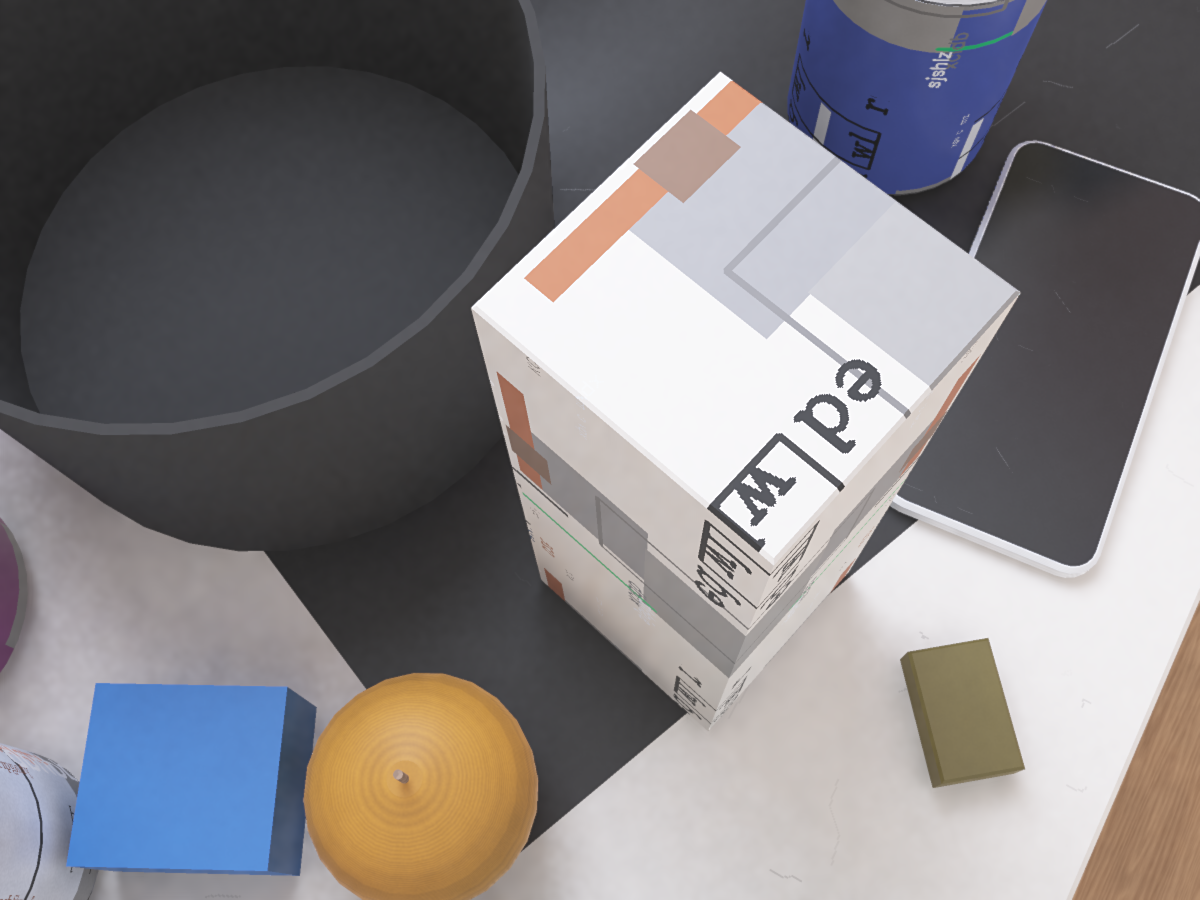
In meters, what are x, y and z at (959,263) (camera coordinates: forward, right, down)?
(0.234, 0.066, -0.034)

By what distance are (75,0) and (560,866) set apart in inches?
12.65

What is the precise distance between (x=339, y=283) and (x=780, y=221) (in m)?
0.251

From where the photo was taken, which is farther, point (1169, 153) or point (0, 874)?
point (1169, 153)

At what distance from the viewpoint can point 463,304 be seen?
334 mm

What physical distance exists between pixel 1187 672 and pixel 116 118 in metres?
1.008

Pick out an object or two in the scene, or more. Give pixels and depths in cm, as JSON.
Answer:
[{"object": "box", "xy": [724, 386], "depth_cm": 22.6}]

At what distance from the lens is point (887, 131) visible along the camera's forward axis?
42.6 centimetres

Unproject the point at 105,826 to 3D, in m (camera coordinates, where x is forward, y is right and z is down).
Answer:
(0.358, -0.139, 0.106)

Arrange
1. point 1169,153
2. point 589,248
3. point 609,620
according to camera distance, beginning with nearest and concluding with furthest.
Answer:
point 589,248
point 609,620
point 1169,153

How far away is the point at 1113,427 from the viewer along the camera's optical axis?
16.67 inches

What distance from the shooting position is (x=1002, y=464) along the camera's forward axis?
420mm

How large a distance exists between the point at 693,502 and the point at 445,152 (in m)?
0.286

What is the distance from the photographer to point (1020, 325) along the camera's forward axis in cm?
43.7

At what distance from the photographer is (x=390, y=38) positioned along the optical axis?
46.1 cm

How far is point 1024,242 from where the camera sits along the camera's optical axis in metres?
0.448

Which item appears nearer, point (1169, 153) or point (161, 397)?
point (161, 397)

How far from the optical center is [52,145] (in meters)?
0.453
